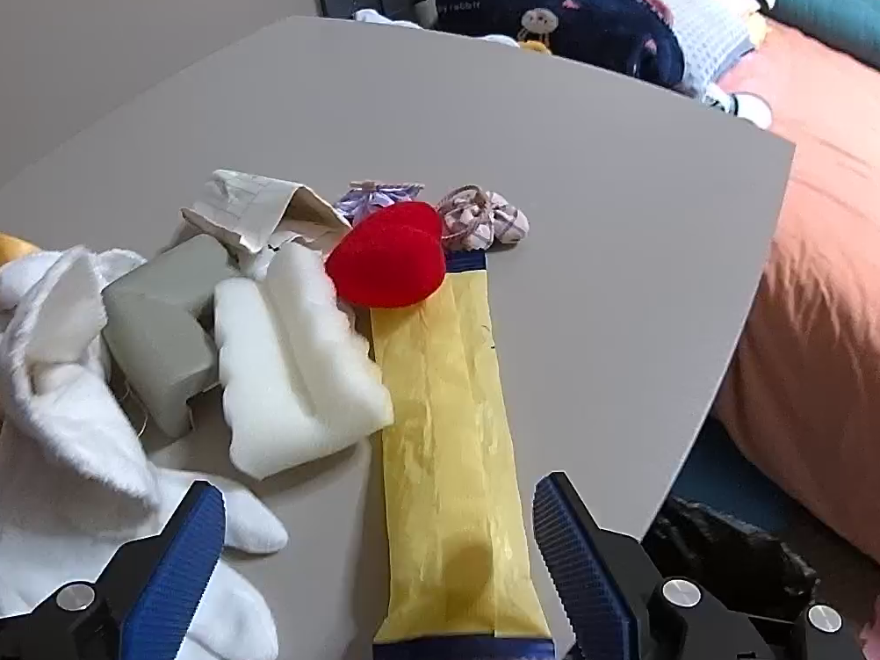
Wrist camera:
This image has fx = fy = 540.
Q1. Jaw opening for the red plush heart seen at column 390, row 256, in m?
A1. It measures about 0.044 m.

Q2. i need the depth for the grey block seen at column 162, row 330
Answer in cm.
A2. I'd estimate 18.2 cm.

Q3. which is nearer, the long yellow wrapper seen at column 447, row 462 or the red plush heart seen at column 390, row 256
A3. It looks like the long yellow wrapper is nearer.

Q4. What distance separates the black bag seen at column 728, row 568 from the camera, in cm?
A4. Estimated at 62.0 cm.

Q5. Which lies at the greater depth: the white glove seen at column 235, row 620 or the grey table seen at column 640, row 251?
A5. I'd go with the grey table.

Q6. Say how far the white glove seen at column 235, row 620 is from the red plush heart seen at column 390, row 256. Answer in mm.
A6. My estimate is 131 mm.

